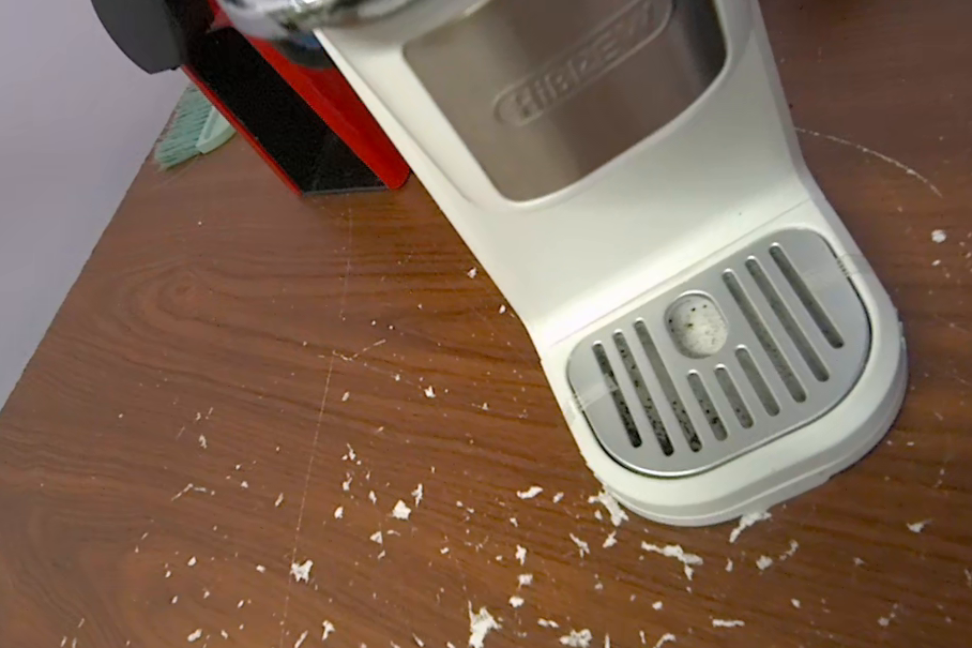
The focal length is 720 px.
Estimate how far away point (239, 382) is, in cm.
46.3
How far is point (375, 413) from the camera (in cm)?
37.9
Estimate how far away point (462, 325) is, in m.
0.372
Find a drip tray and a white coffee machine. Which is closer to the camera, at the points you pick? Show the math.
Drip tray: at (734, 358), depth ~ 25.3 cm
White coffee machine: at (585, 81), depth ~ 18.4 cm
Comparison: 18.4 < 25.3
Answer: white coffee machine
